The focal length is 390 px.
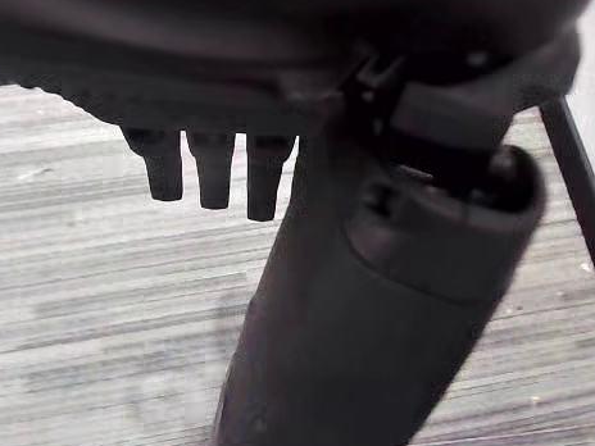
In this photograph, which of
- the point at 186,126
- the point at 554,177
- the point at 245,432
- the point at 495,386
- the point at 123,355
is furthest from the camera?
the point at 554,177

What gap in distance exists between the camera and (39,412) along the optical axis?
1.655 feet

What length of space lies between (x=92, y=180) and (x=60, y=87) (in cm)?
64.0

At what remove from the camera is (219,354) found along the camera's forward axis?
21.92 inches

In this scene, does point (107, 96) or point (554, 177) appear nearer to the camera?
point (107, 96)

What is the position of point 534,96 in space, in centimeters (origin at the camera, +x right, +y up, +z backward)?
(3.0, 1.6, -5.2)

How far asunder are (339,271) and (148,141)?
0.246 feet

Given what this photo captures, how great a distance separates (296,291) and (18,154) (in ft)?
2.400

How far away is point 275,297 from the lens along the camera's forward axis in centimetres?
7.9

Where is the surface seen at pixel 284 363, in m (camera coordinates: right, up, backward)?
(-0.003, -0.029, -0.080)

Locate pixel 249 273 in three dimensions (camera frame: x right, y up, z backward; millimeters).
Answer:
(-76, -79, -600)

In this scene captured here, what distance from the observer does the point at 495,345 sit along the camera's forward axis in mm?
624

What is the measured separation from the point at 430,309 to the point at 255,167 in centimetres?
9.5

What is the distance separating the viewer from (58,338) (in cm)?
53.7

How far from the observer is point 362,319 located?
67 millimetres

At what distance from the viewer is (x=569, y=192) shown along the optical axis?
0.718 metres

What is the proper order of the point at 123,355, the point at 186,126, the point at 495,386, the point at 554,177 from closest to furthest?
the point at 186,126
the point at 123,355
the point at 495,386
the point at 554,177

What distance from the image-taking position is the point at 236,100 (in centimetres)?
6.0

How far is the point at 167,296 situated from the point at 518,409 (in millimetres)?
555

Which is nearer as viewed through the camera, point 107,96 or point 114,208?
point 107,96

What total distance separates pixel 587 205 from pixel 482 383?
1.151 ft

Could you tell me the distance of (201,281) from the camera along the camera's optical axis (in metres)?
0.588

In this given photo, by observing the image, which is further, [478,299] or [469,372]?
[469,372]
